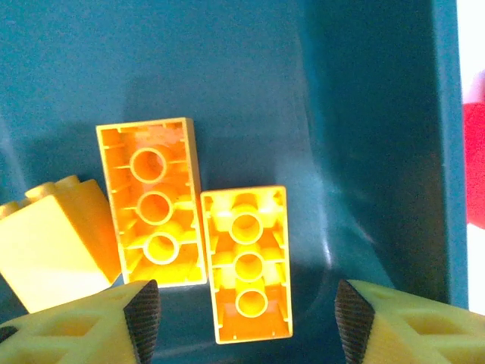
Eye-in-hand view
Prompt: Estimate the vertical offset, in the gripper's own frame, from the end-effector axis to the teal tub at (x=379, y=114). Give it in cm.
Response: Up: 5.2 cm

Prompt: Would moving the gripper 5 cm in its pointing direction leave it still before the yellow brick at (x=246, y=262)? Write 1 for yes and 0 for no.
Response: 0

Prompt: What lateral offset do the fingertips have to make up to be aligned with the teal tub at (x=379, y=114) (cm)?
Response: Right: 3.9 cm

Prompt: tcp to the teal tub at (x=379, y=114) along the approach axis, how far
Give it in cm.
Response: Around 2.1 cm

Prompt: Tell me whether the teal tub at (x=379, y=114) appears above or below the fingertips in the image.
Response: Above

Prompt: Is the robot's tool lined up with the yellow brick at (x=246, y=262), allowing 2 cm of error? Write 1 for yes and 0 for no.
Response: 1

